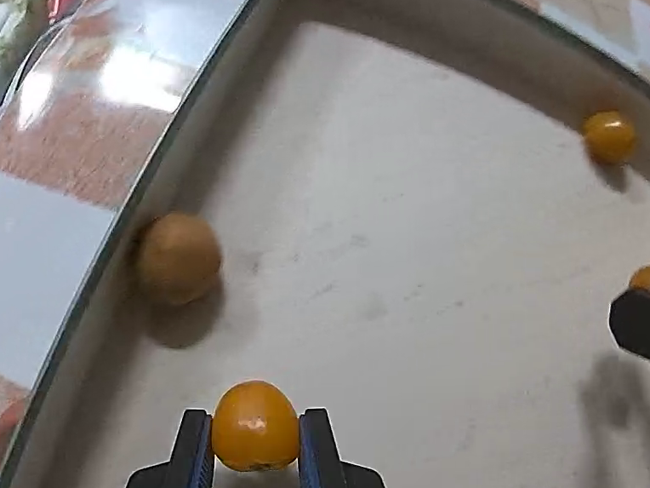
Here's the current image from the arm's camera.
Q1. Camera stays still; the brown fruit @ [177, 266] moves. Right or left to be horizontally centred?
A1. right

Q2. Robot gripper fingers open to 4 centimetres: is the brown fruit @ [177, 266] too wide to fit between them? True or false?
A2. false

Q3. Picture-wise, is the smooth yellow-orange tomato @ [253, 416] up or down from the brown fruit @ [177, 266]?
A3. down

